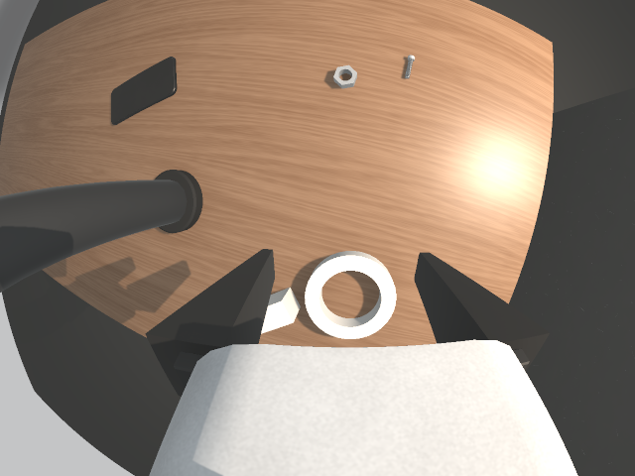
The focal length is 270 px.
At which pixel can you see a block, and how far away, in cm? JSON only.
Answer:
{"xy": [281, 310], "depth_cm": 31.2}

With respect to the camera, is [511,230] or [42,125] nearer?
[511,230]

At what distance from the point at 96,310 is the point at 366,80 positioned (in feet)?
7.524

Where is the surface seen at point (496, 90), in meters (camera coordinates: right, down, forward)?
(0.243, -0.200, 0.273)

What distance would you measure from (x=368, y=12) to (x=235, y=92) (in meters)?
0.216

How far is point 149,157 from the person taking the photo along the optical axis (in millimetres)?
350

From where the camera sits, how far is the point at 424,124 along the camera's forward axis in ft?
0.978

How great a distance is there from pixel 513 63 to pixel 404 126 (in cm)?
21.2

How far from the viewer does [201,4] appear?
11.61 inches

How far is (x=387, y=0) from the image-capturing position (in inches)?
10.53

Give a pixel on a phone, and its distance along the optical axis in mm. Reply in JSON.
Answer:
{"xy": [144, 90], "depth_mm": 324}

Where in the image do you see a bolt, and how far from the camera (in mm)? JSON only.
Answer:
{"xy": [409, 66], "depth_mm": 279}

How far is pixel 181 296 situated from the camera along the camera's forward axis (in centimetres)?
38.3

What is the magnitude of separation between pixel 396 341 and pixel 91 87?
70.8cm

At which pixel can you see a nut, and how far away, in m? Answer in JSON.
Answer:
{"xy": [345, 70], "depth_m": 0.290}

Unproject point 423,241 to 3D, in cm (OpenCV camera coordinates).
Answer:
(13.3, 0.4, 32.4)

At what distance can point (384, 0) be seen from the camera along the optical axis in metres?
0.268

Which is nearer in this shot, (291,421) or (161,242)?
(291,421)

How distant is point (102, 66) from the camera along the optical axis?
1.089 ft

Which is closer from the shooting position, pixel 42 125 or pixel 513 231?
pixel 513 231

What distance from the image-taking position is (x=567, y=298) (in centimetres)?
36.1
